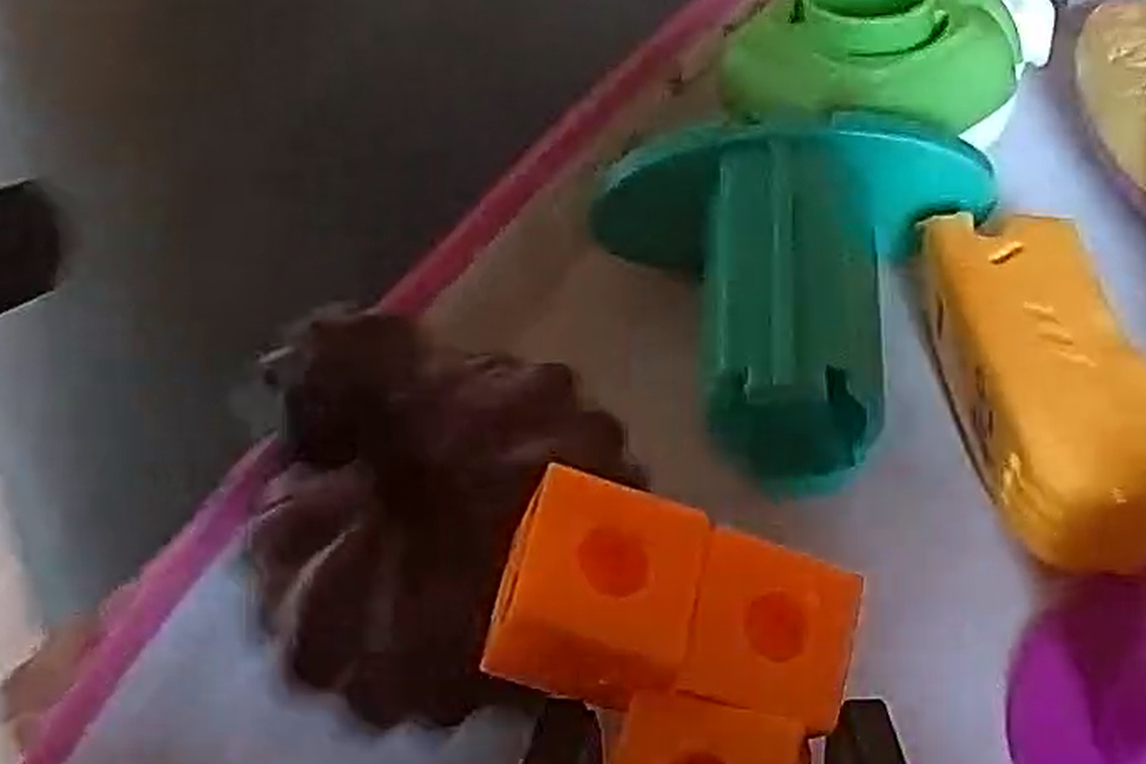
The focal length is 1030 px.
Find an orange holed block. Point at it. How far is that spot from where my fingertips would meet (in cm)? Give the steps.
Where the fingertips would meet: at (720, 738), depth ≈ 12.9 cm
Orange holed block: at (598, 589), depth ≈ 10.8 cm
Forward = object depth - fingertip depth = 10.8 - 12.9 = -2.1 cm
Right of the fingertips ≈ -1.3 cm
Down from the fingertips ≈ -2.2 cm
Total distance = √(forward² + right² + down²) = √((-2.1)² + (-1.3)² + (-2.2)²) = 3.3 cm
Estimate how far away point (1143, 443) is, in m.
0.144
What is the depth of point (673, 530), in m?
0.113
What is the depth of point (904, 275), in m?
0.197
